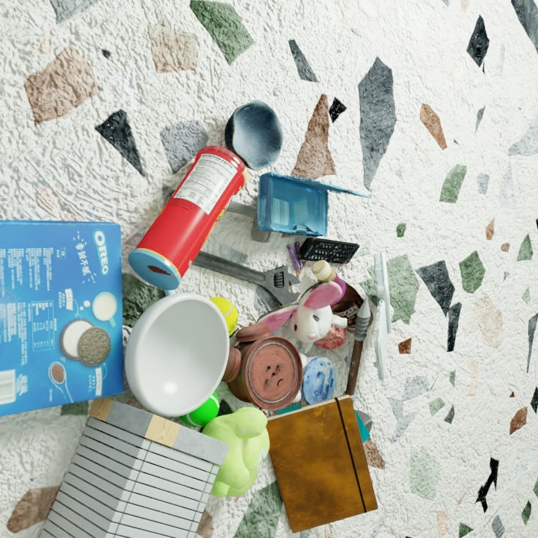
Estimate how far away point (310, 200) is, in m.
1.077
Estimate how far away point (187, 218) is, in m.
0.951
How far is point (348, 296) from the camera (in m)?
1.228
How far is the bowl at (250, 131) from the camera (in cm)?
109.5
